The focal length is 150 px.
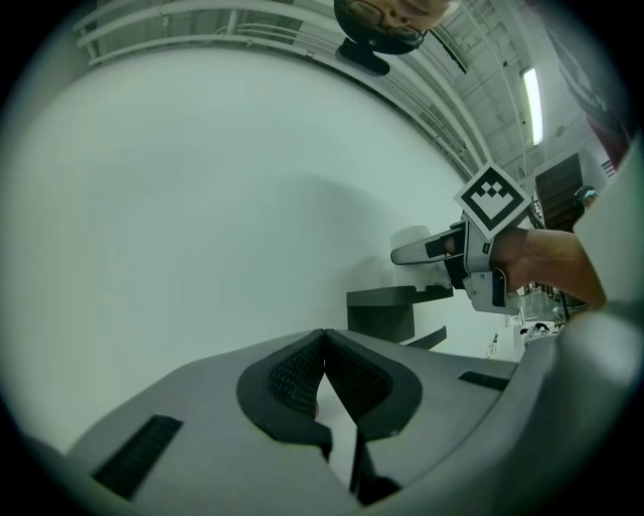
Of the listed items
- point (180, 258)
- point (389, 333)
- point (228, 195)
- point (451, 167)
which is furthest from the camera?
point (451, 167)

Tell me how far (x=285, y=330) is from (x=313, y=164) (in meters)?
0.30

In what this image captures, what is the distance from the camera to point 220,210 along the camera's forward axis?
18.6 cm

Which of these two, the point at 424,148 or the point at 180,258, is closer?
the point at 180,258

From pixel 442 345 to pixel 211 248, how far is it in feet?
1.95

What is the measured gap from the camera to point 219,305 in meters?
0.16

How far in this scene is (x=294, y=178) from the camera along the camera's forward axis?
25.4 cm

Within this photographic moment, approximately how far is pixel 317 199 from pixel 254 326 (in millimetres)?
223

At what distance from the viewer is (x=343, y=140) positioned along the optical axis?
0.37 m

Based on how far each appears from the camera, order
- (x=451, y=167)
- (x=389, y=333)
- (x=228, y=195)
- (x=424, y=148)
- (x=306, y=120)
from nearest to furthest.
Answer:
(x=228, y=195) < (x=389, y=333) < (x=306, y=120) < (x=424, y=148) < (x=451, y=167)

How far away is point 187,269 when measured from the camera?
150 millimetres

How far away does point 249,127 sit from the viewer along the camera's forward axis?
0.25 metres

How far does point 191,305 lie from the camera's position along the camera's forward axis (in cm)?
14.1

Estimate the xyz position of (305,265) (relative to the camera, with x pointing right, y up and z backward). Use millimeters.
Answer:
(-24, -14, -218)

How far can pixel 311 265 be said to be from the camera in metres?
0.22

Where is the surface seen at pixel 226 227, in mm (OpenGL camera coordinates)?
(-129, 39, -184)

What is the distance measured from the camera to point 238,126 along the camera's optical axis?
237 millimetres

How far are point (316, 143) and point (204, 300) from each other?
0.38 m

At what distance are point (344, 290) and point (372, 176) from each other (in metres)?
0.31

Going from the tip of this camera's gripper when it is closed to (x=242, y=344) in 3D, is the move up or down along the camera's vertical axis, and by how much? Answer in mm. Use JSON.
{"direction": "down", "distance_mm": 53}

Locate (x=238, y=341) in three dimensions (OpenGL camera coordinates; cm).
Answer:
(-9.9, -10.2, -15.5)

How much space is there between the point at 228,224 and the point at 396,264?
0.25m

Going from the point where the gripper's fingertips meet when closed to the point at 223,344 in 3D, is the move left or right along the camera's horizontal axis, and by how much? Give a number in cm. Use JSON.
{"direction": "left", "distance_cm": 12.4}

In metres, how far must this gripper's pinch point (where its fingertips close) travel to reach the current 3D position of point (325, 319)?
0.11

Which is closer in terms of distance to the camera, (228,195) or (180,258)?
(180,258)

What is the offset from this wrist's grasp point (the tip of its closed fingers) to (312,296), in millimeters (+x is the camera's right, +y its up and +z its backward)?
(-22, -4, -100)

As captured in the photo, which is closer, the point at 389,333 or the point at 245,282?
the point at 245,282
